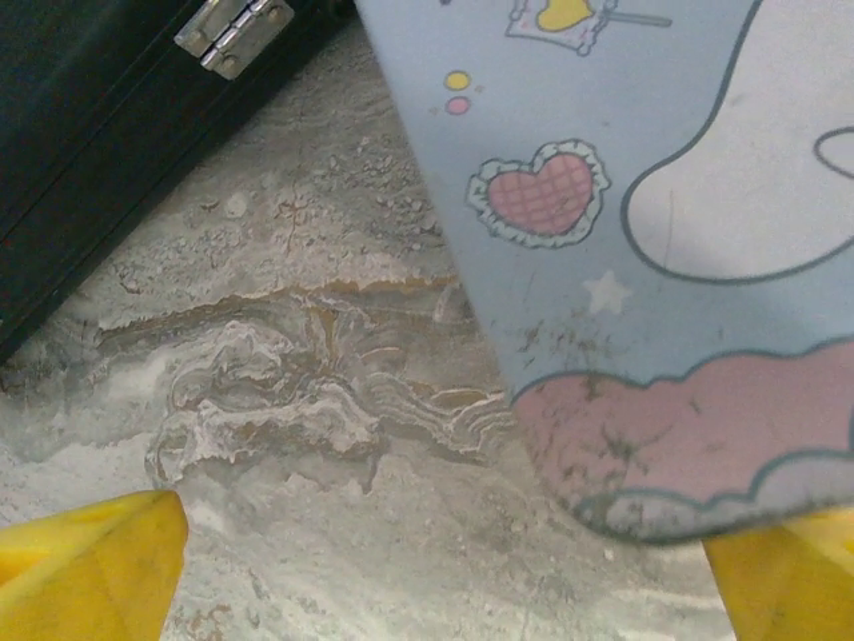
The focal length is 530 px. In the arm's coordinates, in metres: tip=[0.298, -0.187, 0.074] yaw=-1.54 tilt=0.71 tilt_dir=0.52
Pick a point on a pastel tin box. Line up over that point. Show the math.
Pastel tin box: at (627, 254)
Going straight down, the gripper lands at: (519, 479)
Gap right in the picture ≈ 0.035 m
Gap up in the picture ≈ 0.040 m
Picture right, in the arm's axes = (cos(yaw), sin(yaw)) = (cos(-1.54), sin(-1.54)) = (0.031, -1.000)
Picture up, in the arm's axes = (-sin(yaw), cos(yaw)) = (1.000, 0.031)
Move = gap right × picture right + gap up × picture up = 0.035 × (0.031, -1.000) + 0.040 × (1.000, 0.031) = (0.041, -0.034) m
Target = tip + move = (0.298, -0.187) + (0.041, -0.034) = (0.339, -0.221) m
Distance to move = √(0.041² + (-0.034)²) = 0.053 m
Lined up already (within 0.02 m)? 0.053 ≥ 0.02, so no
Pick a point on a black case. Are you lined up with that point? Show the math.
Black case: at (94, 147)
Going straight down, the gripper lands at: (519, 479)
Gap right in the picture ≈ -0.125 m
Gap up in the picture ≈ 0.103 m
Picture right, in the arm's axes = (cos(yaw), sin(yaw)) = (cos(-1.54), sin(-1.54)) = (0.031, -1.000)
Picture up, in the arm's axes = (-sin(yaw), cos(yaw)) = (1.000, 0.031)
Move = gap right × picture right + gap up × picture up = -0.125 × (0.031, -1.000) + 0.103 × (1.000, 0.031) = (0.099, 0.128) m
Target = tip + move = (0.298, -0.187) + (0.099, 0.128) = (0.397, -0.059) m
Distance to move = √(0.099² + 0.128²) = 0.162 m
Lined up (within 0.02 m)? 0.162 ≥ 0.02, so no
